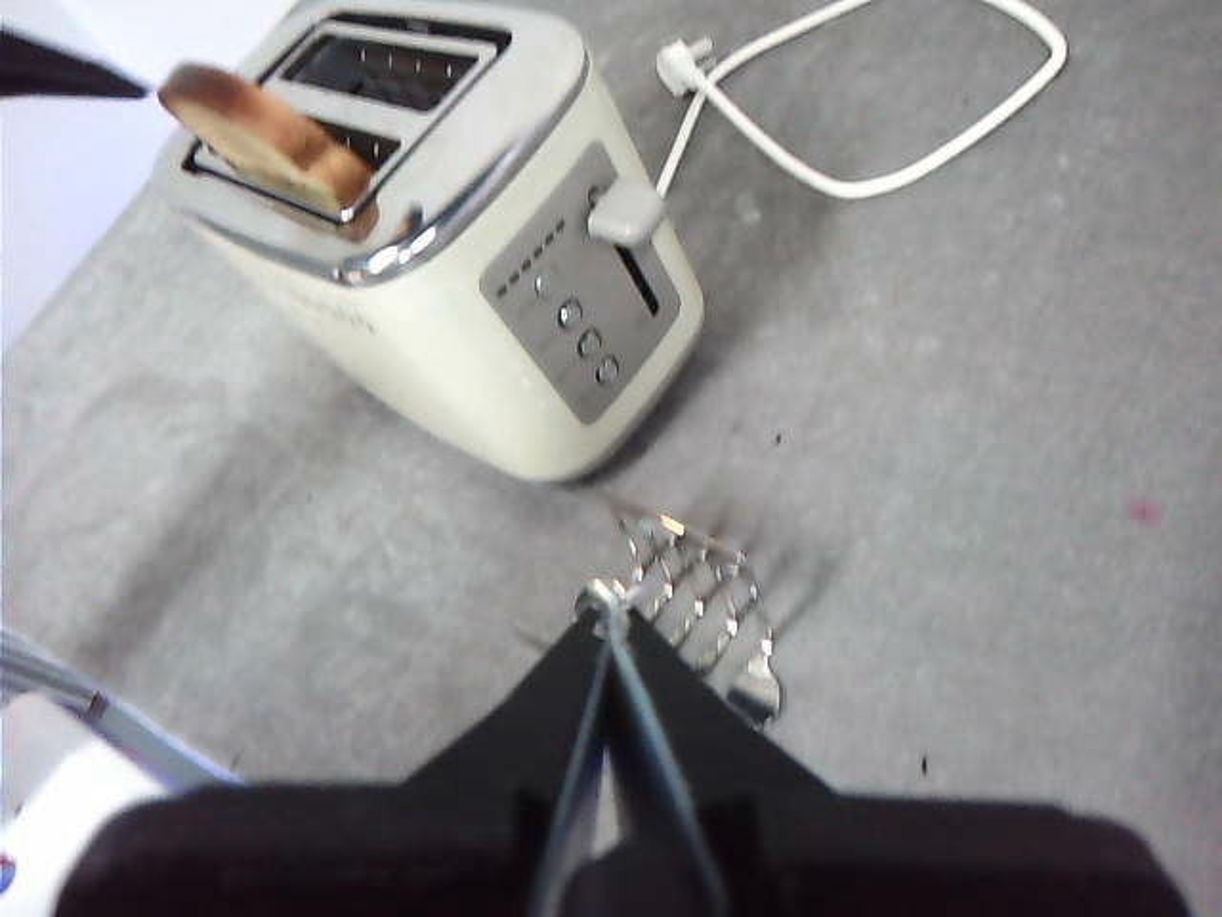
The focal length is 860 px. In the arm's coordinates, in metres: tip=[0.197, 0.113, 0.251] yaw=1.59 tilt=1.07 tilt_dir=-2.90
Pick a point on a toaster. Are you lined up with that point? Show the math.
Toaster: pixel (503, 287)
Going straight down, the gripper lands at: (872, 907)
Offset right in the image ~ -0.090 m
Offset up in the image ~ 0.207 m
Image right, in the arm's axes = (cos(yaw), sin(yaw)) = (cos(1.59), sin(1.59)) = (-0.019, 1.000)
Image up, in the arm's axes = (-sin(yaw), cos(yaw)) = (-1.000, -0.019)
Move = offset right * image right + offset up * image up = -0.090 * (-0.019, 1.000) + 0.207 * (-1.000, -0.019) = (-0.205, -0.094) m
Goal = tip + move = (0.197, 0.113) + (-0.205, -0.094) = (-0.008, 0.019) m
Distance to move = sqrt((-0.205)**2 + (-0.094)**2) = 0.226 m
Lined up (within 0.02 m)? 0.226 >= 0.02, so no
